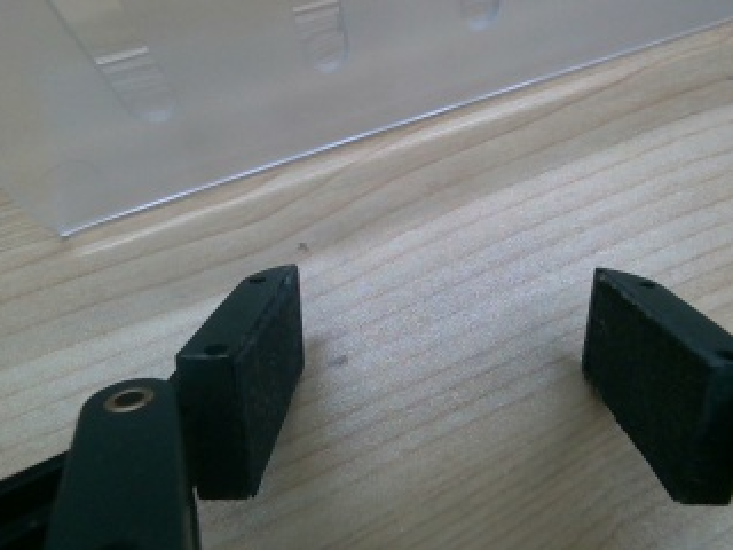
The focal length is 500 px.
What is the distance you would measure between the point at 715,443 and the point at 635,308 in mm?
24

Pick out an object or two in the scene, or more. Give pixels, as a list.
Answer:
- clear plastic tray (198,92)

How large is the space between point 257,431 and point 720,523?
89 mm

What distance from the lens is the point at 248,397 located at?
70 millimetres

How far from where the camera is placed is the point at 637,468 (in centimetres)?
11.4

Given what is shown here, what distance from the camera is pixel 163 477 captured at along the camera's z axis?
0.174 ft

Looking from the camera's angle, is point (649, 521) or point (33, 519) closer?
point (33, 519)

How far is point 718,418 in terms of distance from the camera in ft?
0.224

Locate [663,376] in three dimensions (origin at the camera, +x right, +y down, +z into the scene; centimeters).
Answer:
(4.7, 1.6, 7.5)

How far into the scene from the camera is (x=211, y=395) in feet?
0.224

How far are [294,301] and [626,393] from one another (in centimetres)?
6.4

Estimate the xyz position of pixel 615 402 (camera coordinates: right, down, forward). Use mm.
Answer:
(47, 24, 92)

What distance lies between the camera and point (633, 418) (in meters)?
0.085

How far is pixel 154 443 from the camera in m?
0.058

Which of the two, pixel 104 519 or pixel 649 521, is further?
pixel 649 521

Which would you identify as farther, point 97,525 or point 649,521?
point 649,521

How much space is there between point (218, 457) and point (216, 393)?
1.0 centimetres

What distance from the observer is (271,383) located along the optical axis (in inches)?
3.23
